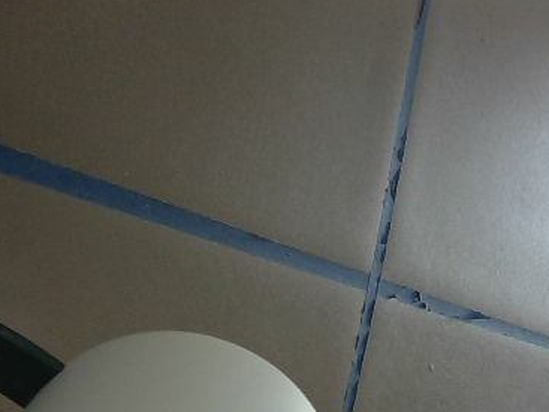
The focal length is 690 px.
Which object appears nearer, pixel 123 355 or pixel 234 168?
pixel 123 355

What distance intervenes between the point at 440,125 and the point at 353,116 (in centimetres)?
8.4

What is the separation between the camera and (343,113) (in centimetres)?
38.0

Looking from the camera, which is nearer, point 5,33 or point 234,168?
point 5,33

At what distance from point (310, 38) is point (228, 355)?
236mm

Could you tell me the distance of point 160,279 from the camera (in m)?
0.300

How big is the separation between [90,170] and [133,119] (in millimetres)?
29

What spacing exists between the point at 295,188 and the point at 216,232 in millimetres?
56

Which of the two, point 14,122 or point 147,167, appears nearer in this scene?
point 14,122

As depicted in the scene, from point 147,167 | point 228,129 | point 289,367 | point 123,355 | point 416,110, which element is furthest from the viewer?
point 416,110

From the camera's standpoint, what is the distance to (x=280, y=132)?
34.7 cm

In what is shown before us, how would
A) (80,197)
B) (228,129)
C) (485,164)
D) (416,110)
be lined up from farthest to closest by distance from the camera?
1. (485,164)
2. (416,110)
3. (228,129)
4. (80,197)

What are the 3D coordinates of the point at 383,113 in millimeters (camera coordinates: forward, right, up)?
(403, 63, 53)

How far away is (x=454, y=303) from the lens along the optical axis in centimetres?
46.2

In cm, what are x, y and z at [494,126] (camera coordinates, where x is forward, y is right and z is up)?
(49.0, 15.4, 5.5)

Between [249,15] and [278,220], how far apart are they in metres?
0.098

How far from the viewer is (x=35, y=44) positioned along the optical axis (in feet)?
0.855

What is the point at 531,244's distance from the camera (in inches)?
21.15

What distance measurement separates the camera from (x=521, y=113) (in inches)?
20.28

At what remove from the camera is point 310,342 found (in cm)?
36.7

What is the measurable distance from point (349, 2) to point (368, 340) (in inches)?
7.43

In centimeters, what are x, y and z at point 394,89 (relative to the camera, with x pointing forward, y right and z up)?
(40.9, 7.0, 6.8)

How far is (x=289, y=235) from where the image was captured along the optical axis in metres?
0.353
